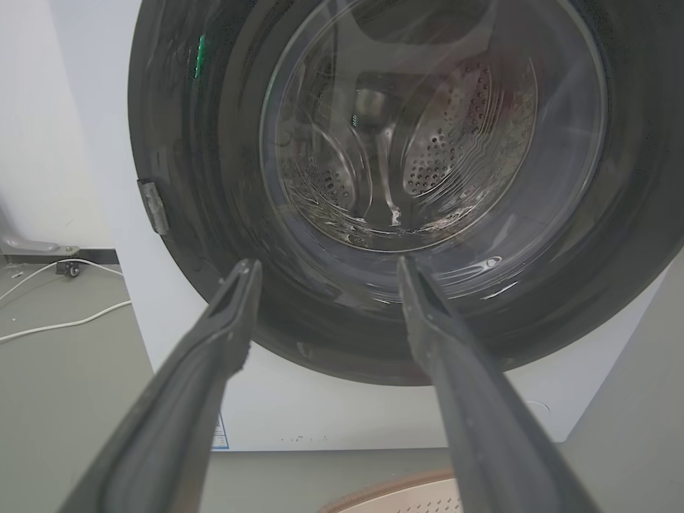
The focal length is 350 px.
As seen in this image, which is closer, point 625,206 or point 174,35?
point 174,35

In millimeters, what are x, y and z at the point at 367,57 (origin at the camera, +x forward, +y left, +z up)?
(303, -22, 175)

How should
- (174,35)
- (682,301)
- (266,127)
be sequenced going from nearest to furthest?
1. (174,35)
2. (266,127)
3. (682,301)

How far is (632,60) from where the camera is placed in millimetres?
259

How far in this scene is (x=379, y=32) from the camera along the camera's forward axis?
0.29 metres

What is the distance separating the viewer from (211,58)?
252 mm

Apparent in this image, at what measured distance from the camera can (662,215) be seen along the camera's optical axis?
30.7 centimetres

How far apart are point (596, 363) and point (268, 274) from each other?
0.45 metres

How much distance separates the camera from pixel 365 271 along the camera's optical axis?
1.348 feet

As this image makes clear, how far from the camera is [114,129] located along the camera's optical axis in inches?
11.42

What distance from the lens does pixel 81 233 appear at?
0.97 metres

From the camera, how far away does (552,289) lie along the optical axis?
353 millimetres

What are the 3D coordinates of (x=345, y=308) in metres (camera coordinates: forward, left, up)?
(0.380, -0.004, -0.056)

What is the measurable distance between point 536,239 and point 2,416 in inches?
35.72

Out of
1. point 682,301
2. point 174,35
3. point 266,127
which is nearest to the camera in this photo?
point 174,35

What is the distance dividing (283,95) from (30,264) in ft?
3.72

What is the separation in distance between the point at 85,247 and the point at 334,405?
3.013 ft

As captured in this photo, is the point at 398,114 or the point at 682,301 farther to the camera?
the point at 682,301

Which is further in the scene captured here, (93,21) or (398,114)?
(398,114)

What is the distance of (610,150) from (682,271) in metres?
1.15

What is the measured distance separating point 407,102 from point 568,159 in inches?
6.50

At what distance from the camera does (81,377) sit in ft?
2.25

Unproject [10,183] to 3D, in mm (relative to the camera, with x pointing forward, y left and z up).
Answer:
(878, 876, 192)
